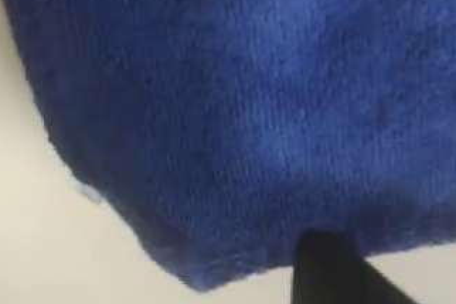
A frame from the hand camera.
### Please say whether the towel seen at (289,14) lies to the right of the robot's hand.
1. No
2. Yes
2

